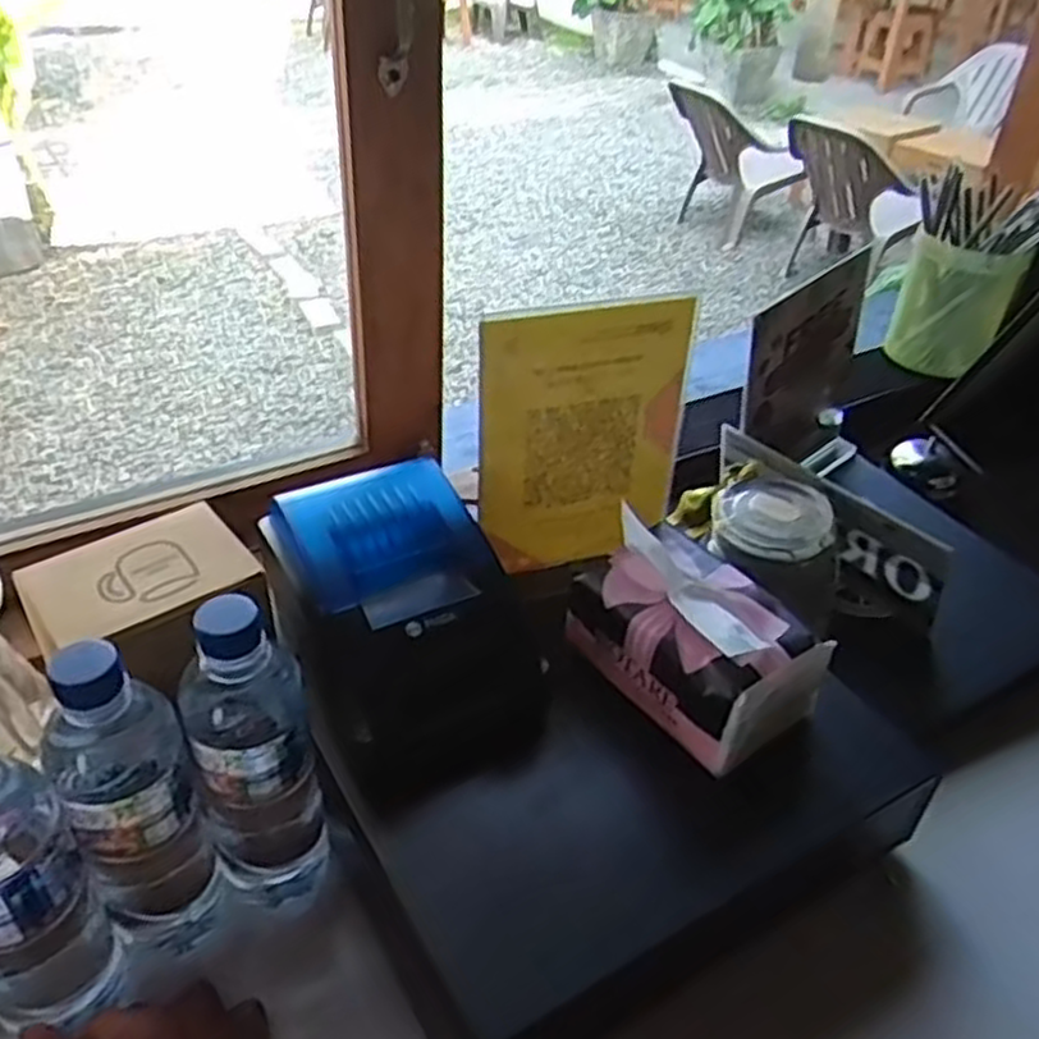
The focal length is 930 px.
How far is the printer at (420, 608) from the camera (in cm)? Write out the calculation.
Opposite edges: (339, 479), (473, 768)
True span: about 19.6 cm
Span in pixels = sqrt((473 - 339)^2 + (768 - 479)^2) = 319 px
Distance from the camera = focal length * true span / span in pixels = 930 * 19.6 / 319 = 57.1 cm
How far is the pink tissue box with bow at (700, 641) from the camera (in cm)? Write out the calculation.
Opposite edges: (586, 572), (792, 727)
True span: about 15.9 cm
Span in pixels = sqrt((792 - 586)^2 + (727 - 572)^2) = 258 px
Distance from the camera = focal length * true span / span in pixels = 930 * 15.9 / 258 = 57.3 cm
